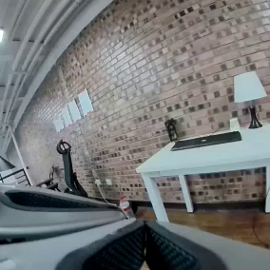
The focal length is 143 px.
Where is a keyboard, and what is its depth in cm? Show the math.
Location: (206, 140)
Edges: (173, 146), (241, 135)
Span in the image = sqrt((241 - 173)**2 + (146 - 135)**2) = 69 px
Real span ~ 43.2 cm
Depth = focal length * real span / span in the image = 143 * 43.2 / 69 = 89.5 cm
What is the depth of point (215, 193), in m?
1.25
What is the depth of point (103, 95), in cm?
157.0
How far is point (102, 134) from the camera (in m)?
1.76
